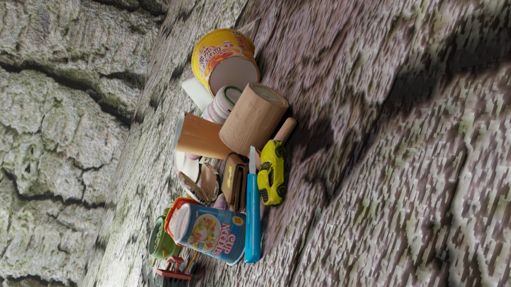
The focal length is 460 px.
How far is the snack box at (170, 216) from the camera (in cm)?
98.0
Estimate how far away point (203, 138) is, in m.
0.843
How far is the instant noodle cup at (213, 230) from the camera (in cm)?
79.2
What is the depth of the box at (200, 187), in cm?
99.0
